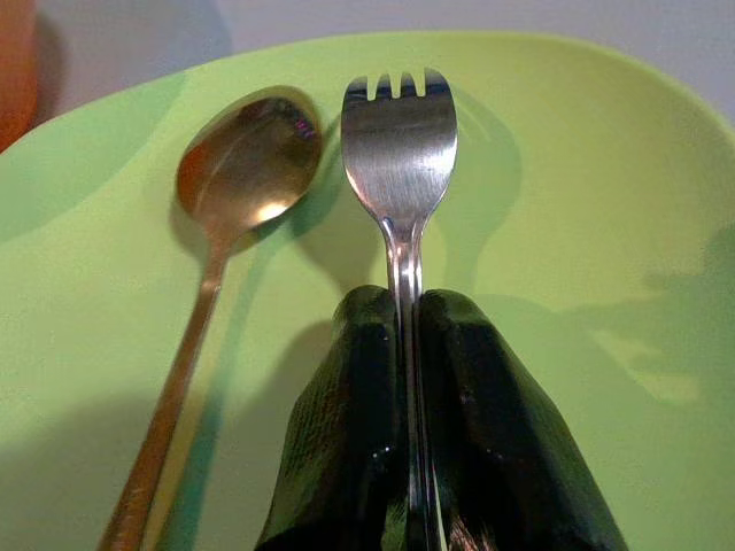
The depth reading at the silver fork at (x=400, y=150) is 10.9cm.
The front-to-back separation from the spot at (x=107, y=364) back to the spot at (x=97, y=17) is 9.0cm.
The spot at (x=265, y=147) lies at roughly 13.6cm from the camera.
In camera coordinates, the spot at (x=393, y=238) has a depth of 10.8cm.
